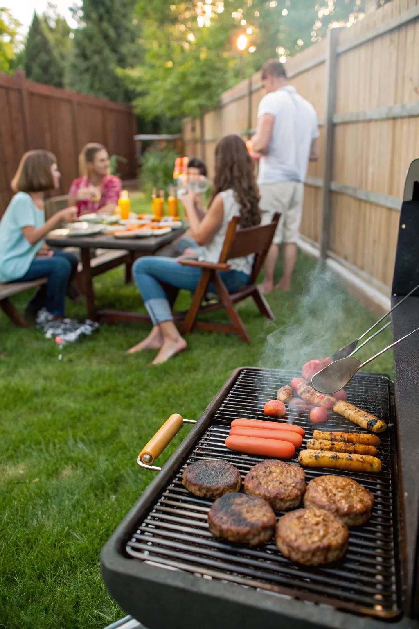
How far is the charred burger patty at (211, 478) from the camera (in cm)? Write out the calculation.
Opposite edges: (182, 478), (241, 478)
Physical size ~ 18.1 cm
Size in pixels = 241 - 182 = 59 px
Focal length ~ 510 px
Depth = focal length * physical size / size in pixels = 510 * 18.1 / 59 = 156.5 cm
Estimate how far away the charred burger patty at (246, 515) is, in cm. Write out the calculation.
Opposite edges: (207, 519), (276, 519)
Physical size ~ 18.0 cm
Size in pixels = 276 - 207 = 69 px
Depth = focal length * physical size / size in pixels = 510 * 18.0 / 69 = 133.0 cm
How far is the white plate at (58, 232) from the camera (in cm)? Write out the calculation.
Opposite edges: (47, 234), (69, 232)
Physical size ~ 21.7 cm
Size in pixels = sqrt((69 - 47)**2 + (234 - 232)**2) = 22 px
Depth = focal length * physical size / size in pixels = 510 * 21.7 / 22 = 503.0 cm
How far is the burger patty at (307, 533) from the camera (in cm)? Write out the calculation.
Opposite edges: (275, 536), (348, 536)
Physical size ~ 18.5 cm
Size in pixels = 348 - 275 = 73 px
Depth = focal length * physical size / size in pixels = 510 * 18.5 / 73 = 129.2 cm
